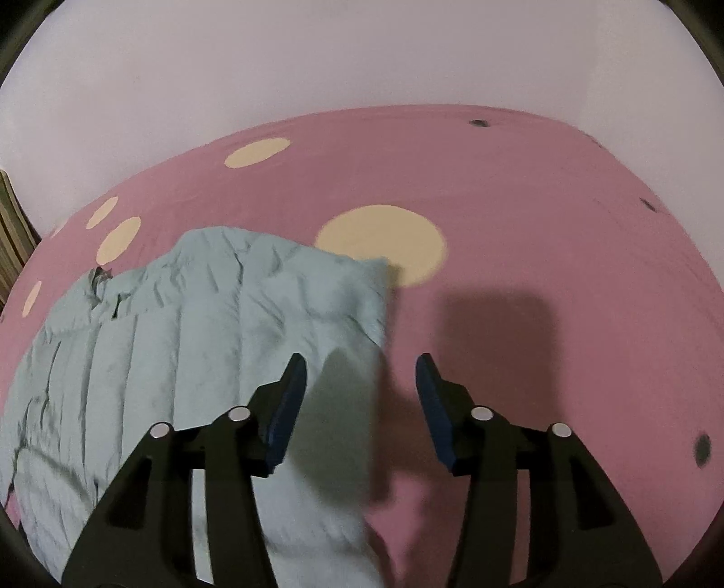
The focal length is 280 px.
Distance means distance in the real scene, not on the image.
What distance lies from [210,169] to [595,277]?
527mm

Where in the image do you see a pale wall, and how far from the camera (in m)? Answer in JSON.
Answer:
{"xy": [362, 54], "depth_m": 0.380}

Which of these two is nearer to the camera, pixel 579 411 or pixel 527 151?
pixel 579 411

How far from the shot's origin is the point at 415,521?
4.40 inches

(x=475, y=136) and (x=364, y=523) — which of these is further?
(x=475, y=136)

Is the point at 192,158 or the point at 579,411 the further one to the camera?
the point at 192,158

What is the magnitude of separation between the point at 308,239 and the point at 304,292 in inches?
2.92

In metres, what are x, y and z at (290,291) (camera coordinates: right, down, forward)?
(-0.051, -0.001, 0.192)

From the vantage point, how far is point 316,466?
0.122 metres

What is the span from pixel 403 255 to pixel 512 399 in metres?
0.137

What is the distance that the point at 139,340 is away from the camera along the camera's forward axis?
0.178 metres

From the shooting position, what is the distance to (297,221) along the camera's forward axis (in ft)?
0.858

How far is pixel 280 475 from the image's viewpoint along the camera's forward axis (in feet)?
0.392

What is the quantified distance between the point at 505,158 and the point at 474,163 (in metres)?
0.061

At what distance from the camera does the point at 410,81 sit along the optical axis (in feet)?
1.401

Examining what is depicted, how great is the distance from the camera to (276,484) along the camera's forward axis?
0.117 metres

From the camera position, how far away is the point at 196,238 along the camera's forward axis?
234mm

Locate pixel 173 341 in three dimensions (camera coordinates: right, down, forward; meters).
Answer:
(-0.146, 0.036, 0.176)
